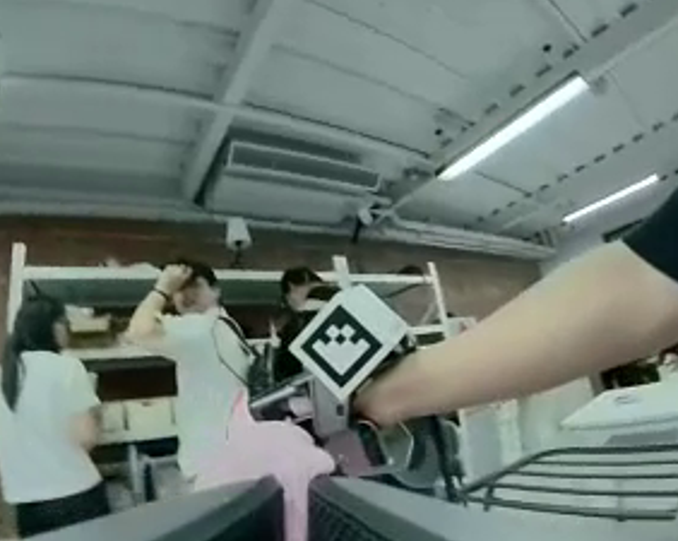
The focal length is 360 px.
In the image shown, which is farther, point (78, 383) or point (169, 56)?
point (169, 56)

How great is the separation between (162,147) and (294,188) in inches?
39.36

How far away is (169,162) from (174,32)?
43.15 inches

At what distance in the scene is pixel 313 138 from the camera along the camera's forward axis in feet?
8.512

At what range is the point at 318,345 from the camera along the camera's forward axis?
300 mm

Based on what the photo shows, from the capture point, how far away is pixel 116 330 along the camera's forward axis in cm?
160.8

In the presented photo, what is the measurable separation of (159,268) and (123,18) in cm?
163.5

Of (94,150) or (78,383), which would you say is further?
(94,150)

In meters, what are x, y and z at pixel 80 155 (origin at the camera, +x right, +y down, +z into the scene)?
(-1.768, -0.846, 2.103)

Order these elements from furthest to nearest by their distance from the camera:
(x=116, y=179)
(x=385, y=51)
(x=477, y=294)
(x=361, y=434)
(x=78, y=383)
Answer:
(x=477, y=294)
(x=116, y=179)
(x=385, y=51)
(x=78, y=383)
(x=361, y=434)

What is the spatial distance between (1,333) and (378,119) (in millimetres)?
2933

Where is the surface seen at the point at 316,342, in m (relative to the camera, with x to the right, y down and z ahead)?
(-0.019, 0.061, 0.301)

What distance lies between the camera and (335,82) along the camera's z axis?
2.146 meters

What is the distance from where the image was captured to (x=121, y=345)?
5.147 feet

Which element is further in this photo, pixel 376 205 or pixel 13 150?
pixel 376 205

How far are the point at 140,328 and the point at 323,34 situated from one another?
1724 mm

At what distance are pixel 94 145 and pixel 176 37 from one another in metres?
1.038

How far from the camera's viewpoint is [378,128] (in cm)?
265.5

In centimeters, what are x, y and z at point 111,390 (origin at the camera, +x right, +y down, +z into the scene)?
(-133.4, 70.6, 181.2)

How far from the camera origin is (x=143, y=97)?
5.551ft

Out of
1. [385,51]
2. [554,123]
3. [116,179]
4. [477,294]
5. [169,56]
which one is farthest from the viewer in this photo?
[477,294]

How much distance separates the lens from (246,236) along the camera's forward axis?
2.233m

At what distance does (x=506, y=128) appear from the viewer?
2.255 metres
